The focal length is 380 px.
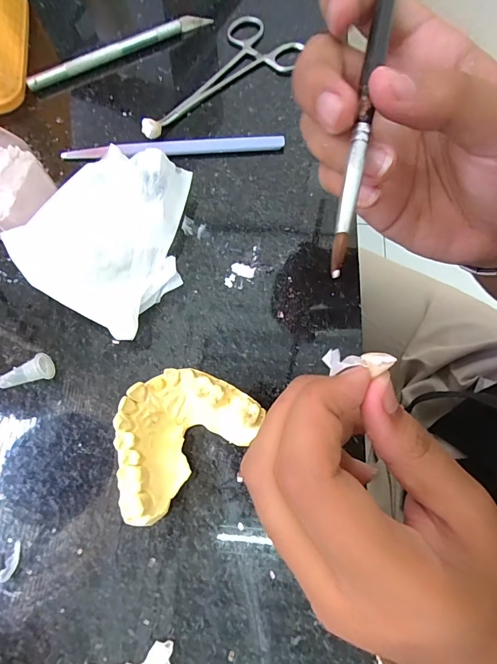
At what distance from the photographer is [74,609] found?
0.527ft

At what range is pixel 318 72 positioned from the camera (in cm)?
12.0

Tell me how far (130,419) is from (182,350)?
1.85 inches

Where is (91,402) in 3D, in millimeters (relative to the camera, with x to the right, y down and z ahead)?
(-79, 35, 190)

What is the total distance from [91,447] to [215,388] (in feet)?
0.23

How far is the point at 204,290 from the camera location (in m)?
0.21

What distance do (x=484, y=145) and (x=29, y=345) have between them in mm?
221

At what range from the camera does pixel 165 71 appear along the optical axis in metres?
0.27

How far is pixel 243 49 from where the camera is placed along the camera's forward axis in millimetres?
272

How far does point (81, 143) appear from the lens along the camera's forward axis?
243 mm

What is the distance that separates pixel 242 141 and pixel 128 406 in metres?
0.18

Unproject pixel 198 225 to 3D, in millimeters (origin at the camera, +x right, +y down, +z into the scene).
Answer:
(-29, -63, 223)

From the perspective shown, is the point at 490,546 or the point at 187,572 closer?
the point at 490,546

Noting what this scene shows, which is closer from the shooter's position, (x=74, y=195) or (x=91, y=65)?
(x=74, y=195)

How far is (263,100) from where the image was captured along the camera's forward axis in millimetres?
255

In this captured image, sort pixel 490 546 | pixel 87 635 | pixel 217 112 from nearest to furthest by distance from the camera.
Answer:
1. pixel 490 546
2. pixel 87 635
3. pixel 217 112

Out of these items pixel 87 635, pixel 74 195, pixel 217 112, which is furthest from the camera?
pixel 217 112

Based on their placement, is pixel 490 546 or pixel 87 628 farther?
pixel 87 628

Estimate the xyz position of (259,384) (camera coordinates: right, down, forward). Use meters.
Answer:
(0.005, 0.027, 0.193)

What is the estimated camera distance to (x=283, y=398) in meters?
0.12

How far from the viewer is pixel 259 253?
0.22 m

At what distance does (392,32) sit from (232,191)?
113mm

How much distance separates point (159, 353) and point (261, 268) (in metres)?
0.07
